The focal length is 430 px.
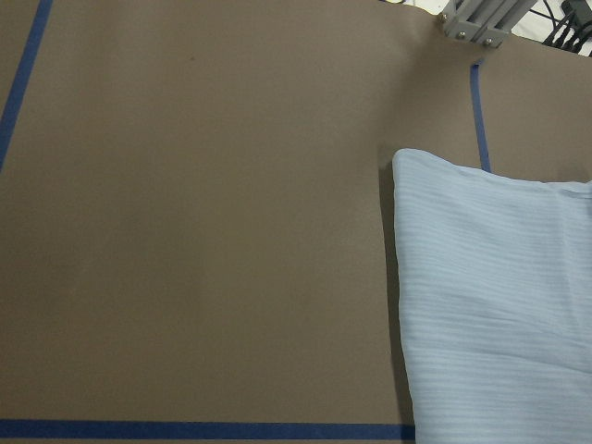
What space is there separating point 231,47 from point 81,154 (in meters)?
0.158

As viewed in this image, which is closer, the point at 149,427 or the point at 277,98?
the point at 149,427

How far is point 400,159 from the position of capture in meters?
0.375

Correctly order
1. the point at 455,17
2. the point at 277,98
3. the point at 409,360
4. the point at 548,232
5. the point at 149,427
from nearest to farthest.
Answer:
the point at 149,427, the point at 409,360, the point at 277,98, the point at 548,232, the point at 455,17

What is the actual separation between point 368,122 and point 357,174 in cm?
5.5

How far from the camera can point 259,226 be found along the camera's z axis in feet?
1.067

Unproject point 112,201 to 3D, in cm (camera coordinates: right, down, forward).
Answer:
(-13.0, -1.6, 30.4)

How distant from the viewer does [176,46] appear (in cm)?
36.2

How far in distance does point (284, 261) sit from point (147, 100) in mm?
166

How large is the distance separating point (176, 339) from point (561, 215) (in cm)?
36.1

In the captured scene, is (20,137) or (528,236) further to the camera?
(528,236)

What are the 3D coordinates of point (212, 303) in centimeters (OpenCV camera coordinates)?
(-5.8, 5.5, 29.7)

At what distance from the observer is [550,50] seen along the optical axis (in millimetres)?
488

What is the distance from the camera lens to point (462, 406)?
31.0 cm

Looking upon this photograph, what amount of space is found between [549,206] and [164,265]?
1.150 feet

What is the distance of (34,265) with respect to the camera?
0.277m

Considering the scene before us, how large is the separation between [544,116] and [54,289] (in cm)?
47.3

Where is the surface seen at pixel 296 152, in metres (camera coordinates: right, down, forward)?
(0.000, -0.060, 0.356)

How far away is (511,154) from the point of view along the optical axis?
0.416 metres

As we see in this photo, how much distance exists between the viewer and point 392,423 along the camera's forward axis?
0.300 metres

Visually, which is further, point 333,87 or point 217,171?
point 333,87

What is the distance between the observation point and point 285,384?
29.0 centimetres

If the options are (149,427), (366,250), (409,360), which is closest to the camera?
(149,427)
